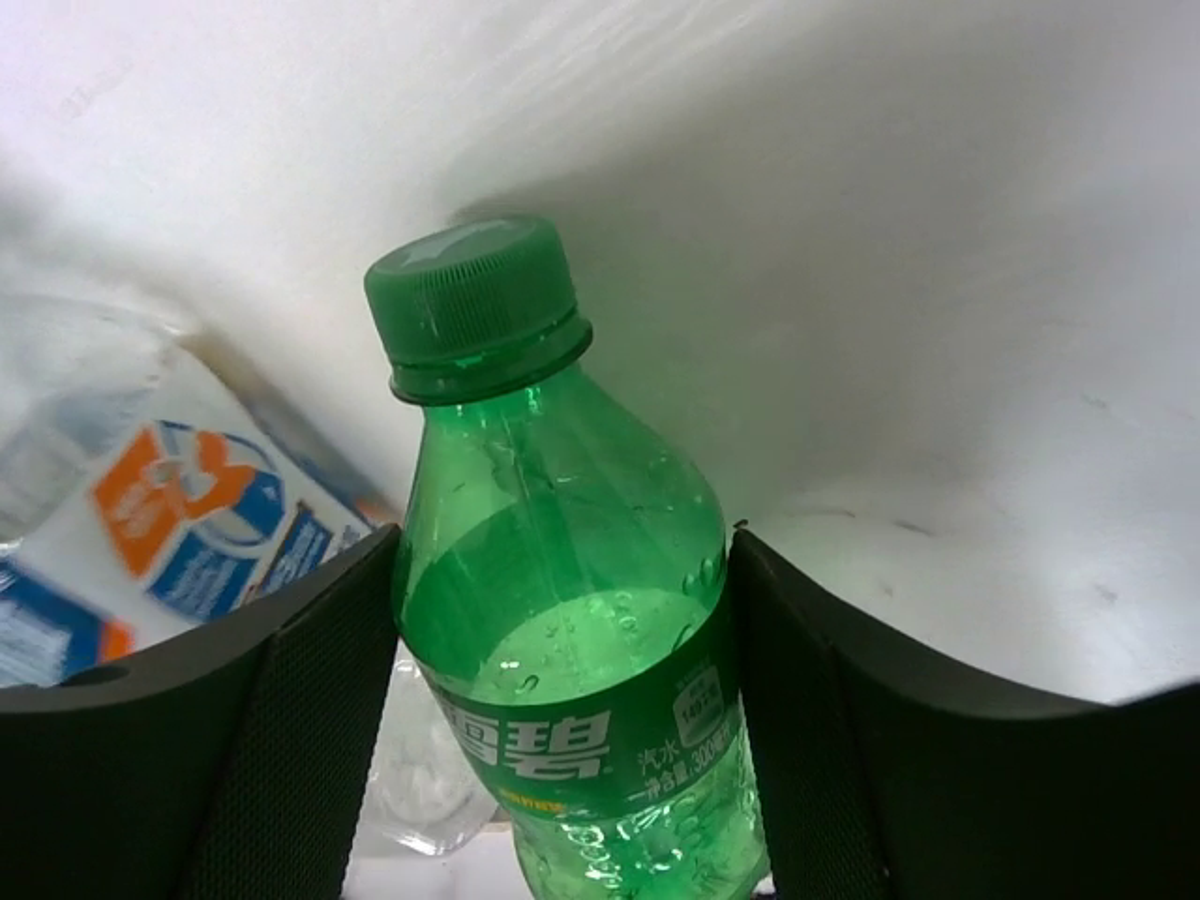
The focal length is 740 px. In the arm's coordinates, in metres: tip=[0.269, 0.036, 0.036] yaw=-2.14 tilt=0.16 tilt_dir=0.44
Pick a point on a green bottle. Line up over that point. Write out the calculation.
Green bottle: at (565, 614)
Going straight down, the gripper lands at: (569, 543)
Error right in the picture ≈ 0.006 m
Error up in the picture ≈ 0.030 m (measured parallel to the ground, though from here the point appears below the landing spot)
Picture right, in the arm's axes = (cos(yaw), sin(yaw)) = (cos(-2.14), sin(-2.14)) = (-0.539, -0.842)
Picture up, in the arm's axes = (-sin(yaw), cos(yaw)) = (0.842, -0.539)
Move = error right · picture right + error up · picture up = 0.006 · (-0.539, -0.842) + 0.030 · (0.842, -0.539) = (0.022, -0.021) m
Goal = tip + move = (0.269, 0.036) + (0.022, -0.021) = (0.291, 0.015) m
Length of the move = √(0.022² + (-0.021)²) = 0.030 m
Lined up to begin with (within 0.02 m)? 0.030 ≥ 0.02, so no
